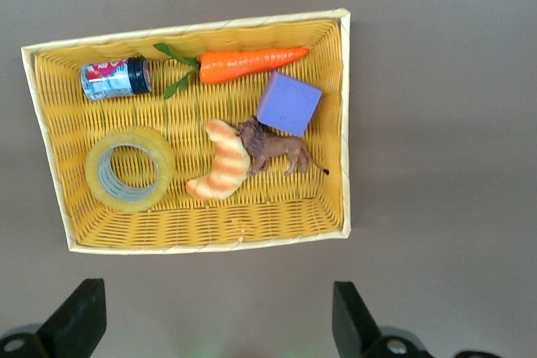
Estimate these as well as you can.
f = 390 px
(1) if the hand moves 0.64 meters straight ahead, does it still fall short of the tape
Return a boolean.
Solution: False
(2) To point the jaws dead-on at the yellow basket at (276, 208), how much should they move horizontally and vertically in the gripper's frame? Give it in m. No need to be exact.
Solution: 0.05 meters to the right; 0.07 meters down.
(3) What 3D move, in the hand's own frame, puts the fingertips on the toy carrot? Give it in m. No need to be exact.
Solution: 0.02 meters to the left; 0.12 meters up; 0.34 meters forward.
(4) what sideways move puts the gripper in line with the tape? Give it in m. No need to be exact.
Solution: 0.15 meters to the left.
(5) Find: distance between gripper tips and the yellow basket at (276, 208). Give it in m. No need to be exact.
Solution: 0.40 meters.
